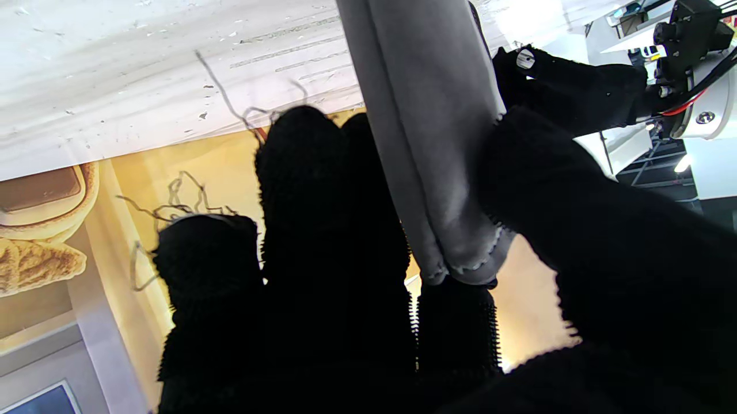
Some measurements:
<question>Would you say the surface at (185, 51) is behind the surface at (145, 134), depth-wise, from the camera's view?
A. No
B. Yes</question>
<answer>A</answer>
<question>Okay, the surface at (122, 219) versus the surface at (554, 78): which one's closer to the camera?
A. the surface at (122, 219)
B. the surface at (554, 78)</question>
<answer>B</answer>
<question>Between the surface at (57, 163) and the surface at (167, 199), which is further from where the shot was taken?
A. the surface at (57, 163)
B. the surface at (167, 199)</question>
<answer>B</answer>
